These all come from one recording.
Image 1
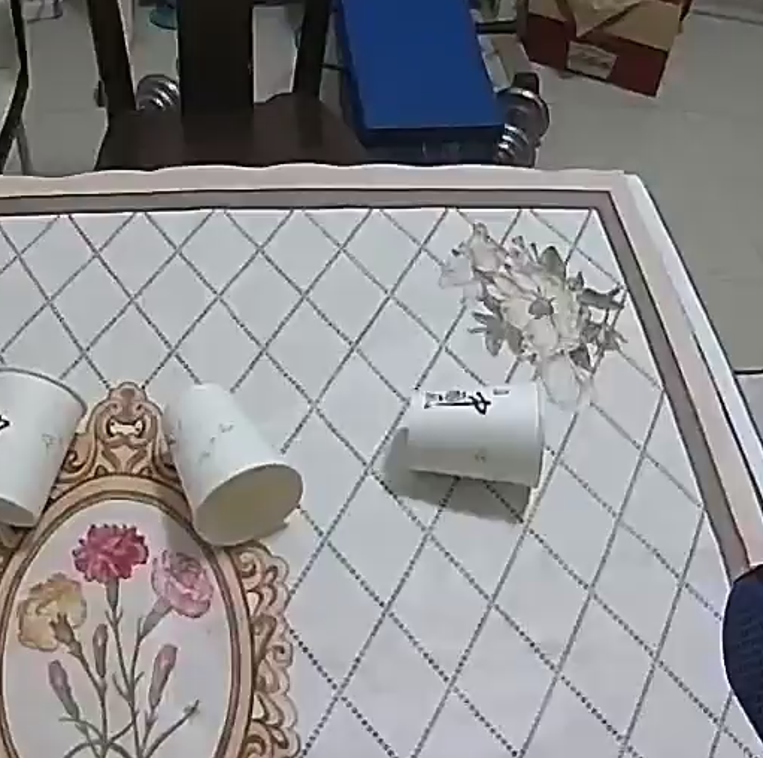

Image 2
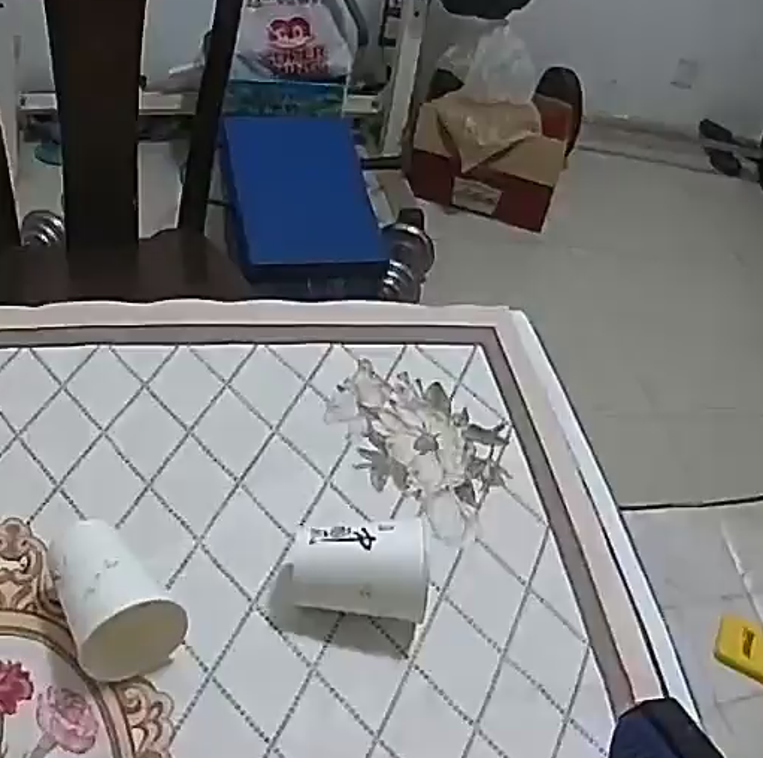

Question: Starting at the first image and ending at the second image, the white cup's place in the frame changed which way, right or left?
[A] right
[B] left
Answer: B

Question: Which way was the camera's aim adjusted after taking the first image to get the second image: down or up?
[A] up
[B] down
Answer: A

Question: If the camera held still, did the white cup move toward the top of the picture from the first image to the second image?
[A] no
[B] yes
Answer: A

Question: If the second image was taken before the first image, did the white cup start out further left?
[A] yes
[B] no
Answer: A

